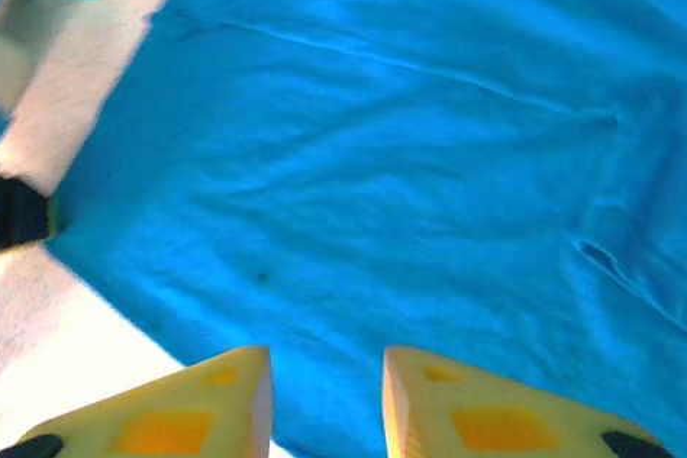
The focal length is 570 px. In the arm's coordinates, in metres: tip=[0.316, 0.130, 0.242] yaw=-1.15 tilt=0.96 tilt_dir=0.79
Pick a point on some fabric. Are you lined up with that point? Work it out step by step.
Fabric: at (492, 154)
Going straight down, the gripper lands at: (536, 396)
Offset right in the picture ≈ -0.006 m
Offset up in the picture ≈ 0.130 m
Picture right, in the arm's axes = (cos(yaw), sin(yaw)) = (cos(-1.15), sin(-1.15)) = (0.408, -0.913)
Picture up, in the arm's axes = (-sin(yaw), cos(yaw)) = (0.913, 0.408)
Move = offset right × picture right + offset up × picture up = -0.006 × (0.408, -0.913) + 0.130 × (0.913, 0.408) = (0.116, 0.059) m
Target = tip + move = (0.316, 0.130) + (0.116, 0.059) = (0.432, 0.189) m
Distance to move = √(0.116² + 0.059²) = 0.130 m
Lined up (within 0.02 m)? 0.130 ≥ 0.02, so no
